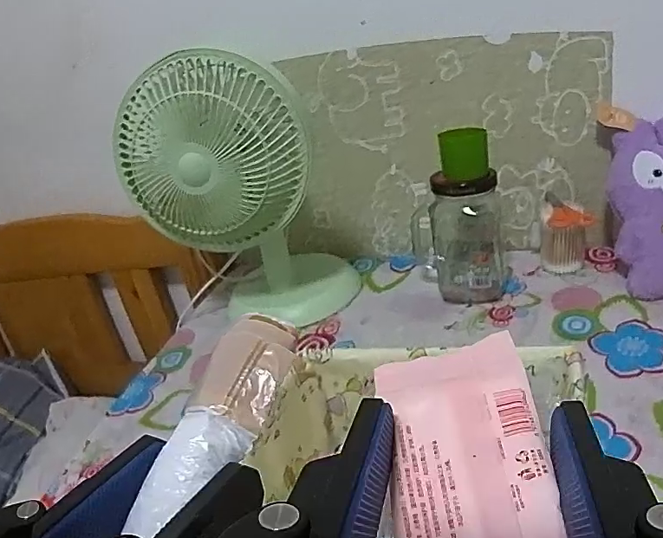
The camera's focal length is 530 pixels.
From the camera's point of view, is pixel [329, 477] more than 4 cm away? yes
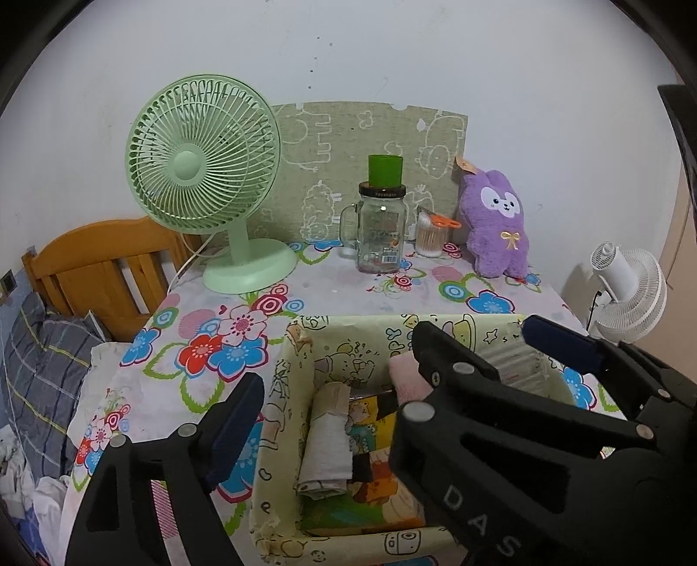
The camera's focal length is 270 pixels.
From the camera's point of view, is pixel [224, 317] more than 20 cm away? yes
